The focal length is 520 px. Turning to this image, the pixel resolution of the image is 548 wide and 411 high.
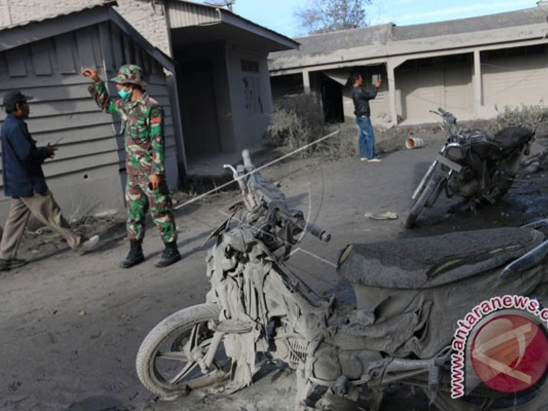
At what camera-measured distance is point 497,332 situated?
237cm

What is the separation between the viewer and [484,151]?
613cm

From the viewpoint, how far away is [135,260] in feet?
18.7

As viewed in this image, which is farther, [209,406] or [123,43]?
[123,43]

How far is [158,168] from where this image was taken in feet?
16.8

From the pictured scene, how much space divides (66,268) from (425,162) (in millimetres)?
8048

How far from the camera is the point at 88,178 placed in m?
8.37

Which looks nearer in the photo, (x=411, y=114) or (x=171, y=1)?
(x=171, y=1)

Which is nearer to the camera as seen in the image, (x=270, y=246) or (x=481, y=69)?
(x=270, y=246)

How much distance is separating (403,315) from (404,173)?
8.01 meters

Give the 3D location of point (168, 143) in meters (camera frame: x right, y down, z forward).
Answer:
(-2.18, -1.28, 10.66)

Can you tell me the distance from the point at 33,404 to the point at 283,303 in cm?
172

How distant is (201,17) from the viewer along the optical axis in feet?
36.2

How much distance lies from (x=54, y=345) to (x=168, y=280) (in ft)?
4.55

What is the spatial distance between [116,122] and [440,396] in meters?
7.57

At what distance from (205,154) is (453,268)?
499 inches

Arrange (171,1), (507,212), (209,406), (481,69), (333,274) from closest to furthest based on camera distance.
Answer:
1. (209,406)
2. (333,274)
3. (507,212)
4. (171,1)
5. (481,69)

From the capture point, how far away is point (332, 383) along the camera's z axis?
252 centimetres

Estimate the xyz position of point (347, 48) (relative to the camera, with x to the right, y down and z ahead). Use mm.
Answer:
(2930, -6266, 20840)

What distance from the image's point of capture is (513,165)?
264 inches

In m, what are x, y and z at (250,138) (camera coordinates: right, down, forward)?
(-0.71, -2.04, 15.93)

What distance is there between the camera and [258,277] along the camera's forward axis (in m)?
2.66

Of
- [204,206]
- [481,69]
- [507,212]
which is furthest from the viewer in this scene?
[481,69]
